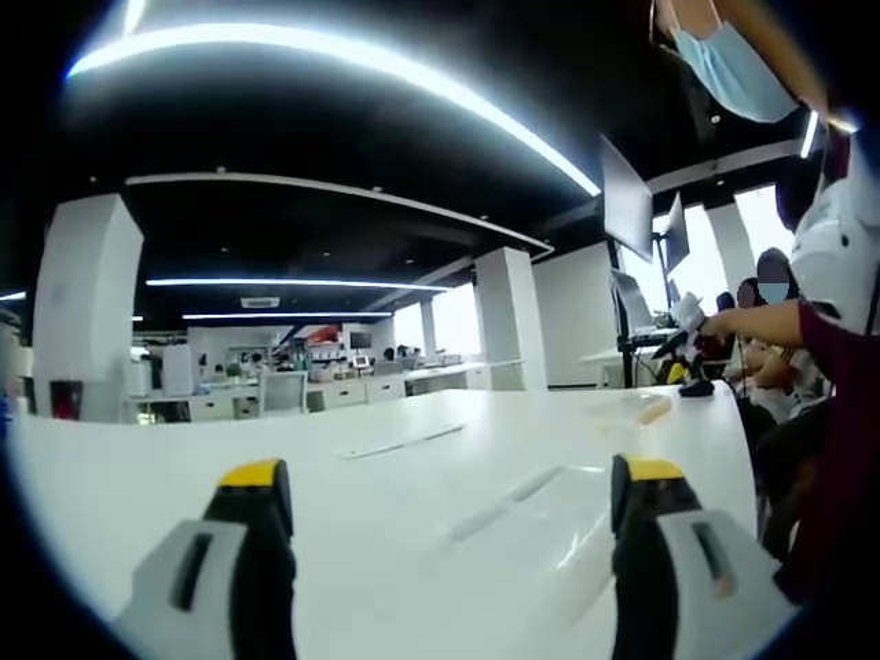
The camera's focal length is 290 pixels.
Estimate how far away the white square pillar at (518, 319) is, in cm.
512.5
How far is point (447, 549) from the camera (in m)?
0.21
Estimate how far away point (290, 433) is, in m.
0.68
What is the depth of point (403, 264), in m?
5.38
